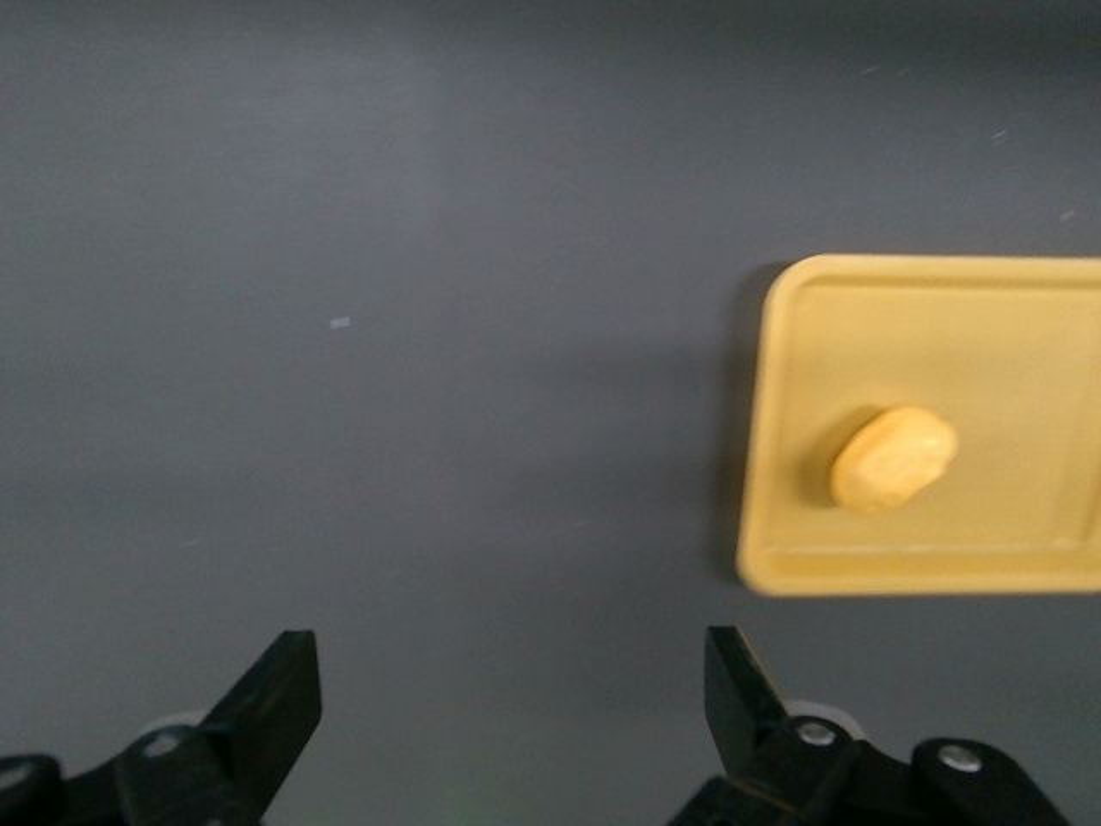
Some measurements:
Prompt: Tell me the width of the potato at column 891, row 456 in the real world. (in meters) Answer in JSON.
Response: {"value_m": 0.059}

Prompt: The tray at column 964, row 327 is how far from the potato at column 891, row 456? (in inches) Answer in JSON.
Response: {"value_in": 4.7}

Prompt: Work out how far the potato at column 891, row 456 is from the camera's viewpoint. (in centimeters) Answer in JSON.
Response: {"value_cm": 47.5}

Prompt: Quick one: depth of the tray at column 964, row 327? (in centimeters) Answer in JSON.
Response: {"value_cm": 49.8}

